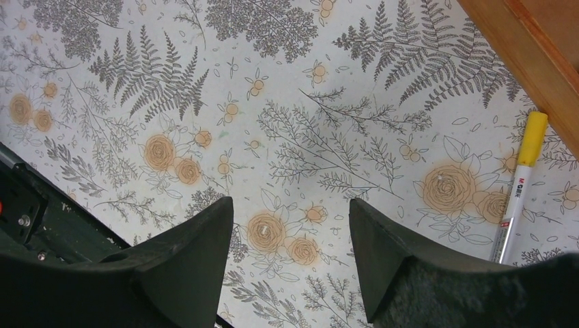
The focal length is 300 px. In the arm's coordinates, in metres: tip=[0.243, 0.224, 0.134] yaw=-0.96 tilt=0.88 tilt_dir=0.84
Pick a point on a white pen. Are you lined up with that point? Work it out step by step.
White pen: at (535, 129)
Where the gripper would land, going straight down: (329, 181)
Gap right in the image ~ 0.159 m
Gap up in the image ~ 0.044 m
Image right, in the arm's axes = (cos(yaw), sin(yaw)) = (cos(-0.96), sin(-0.96)) = (0.574, -0.819)
Image up, in the arm's axes = (-sin(yaw), cos(yaw)) = (0.819, 0.574)
Move = gap right * image right + gap up * image up = 0.159 * (0.574, -0.819) + 0.044 * (0.819, 0.574) = (0.127, -0.105) m
Goal = tip + move = (0.243, 0.224) + (0.127, -0.105) = (0.370, 0.119) m
Length of the move = sqrt(0.127**2 + (-0.105)**2) = 0.165 m
Lined up (within 0.02 m)? 0.165 >= 0.02, so no
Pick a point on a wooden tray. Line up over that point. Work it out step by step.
Wooden tray: at (529, 27)
Where the gripper would land, going straight down: (329, 181)
Gap right in the image ~ 0.137 m
Gap up in the image ~ 0.107 m
Image right, in the arm's axes = (cos(yaw), sin(yaw)) = (cos(-0.96), sin(-0.96)) = (0.574, -0.819)
Image up, in the arm's axes = (-sin(yaw), cos(yaw)) = (0.819, 0.574)
Move = gap right * image right + gap up * image up = 0.137 * (0.574, -0.819) + 0.107 * (0.819, 0.574) = (0.166, -0.051) m
Goal = tip + move = (0.243, 0.224) + (0.166, -0.051) = (0.409, 0.173) m
Length of the move = sqrt(0.166**2 + (-0.051)**2) = 0.174 m
Lined up already (within 0.02 m)? 0.174 >= 0.02, so no
